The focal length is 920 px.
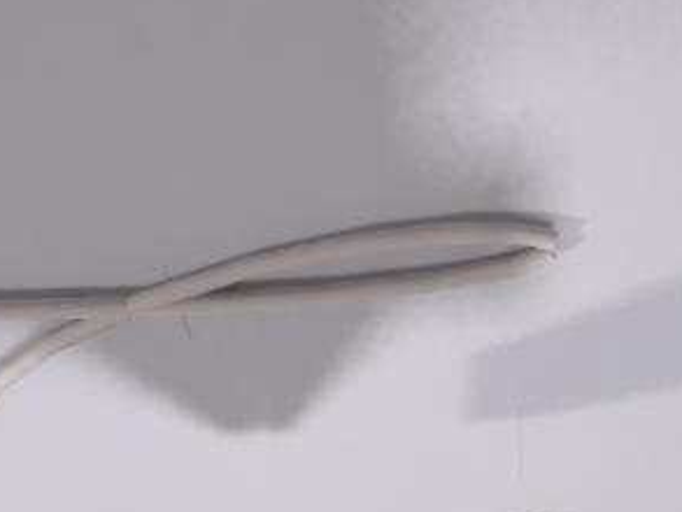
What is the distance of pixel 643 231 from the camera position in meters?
0.13

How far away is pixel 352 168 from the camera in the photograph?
12.5cm

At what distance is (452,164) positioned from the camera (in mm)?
125

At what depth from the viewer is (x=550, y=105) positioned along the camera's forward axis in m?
0.12

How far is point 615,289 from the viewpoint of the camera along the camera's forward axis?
0.14 metres

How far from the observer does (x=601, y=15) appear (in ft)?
0.38

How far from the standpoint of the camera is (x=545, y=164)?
0.414ft

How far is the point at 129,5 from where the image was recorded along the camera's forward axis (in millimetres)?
112
